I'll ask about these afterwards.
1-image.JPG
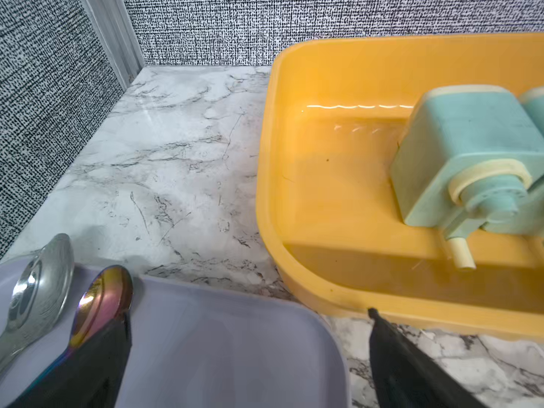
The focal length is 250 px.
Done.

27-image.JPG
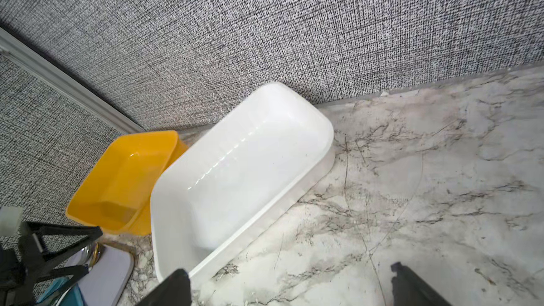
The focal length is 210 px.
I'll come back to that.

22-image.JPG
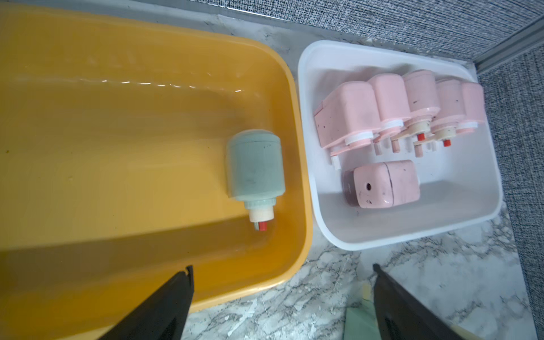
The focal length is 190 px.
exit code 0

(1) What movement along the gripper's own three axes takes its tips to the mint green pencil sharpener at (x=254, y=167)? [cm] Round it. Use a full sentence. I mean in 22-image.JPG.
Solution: In gripper coordinates, the offset from the fingertips to the mint green pencil sharpener at (x=254, y=167) is 2 cm left, 1 cm up and 10 cm forward.
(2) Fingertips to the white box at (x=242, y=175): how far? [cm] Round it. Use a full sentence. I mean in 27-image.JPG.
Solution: The separation between the fingertips and the white box at (x=242, y=175) measures 38 cm.
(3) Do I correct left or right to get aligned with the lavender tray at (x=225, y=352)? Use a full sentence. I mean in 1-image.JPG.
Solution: Relative to the gripper, the lavender tray at (x=225, y=352) is on the left.
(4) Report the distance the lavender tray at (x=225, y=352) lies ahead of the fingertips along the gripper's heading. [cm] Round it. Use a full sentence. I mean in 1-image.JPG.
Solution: Moving straight along its axis, the tool tip reaches the level of the lavender tray at (x=225, y=352) after 3 cm.
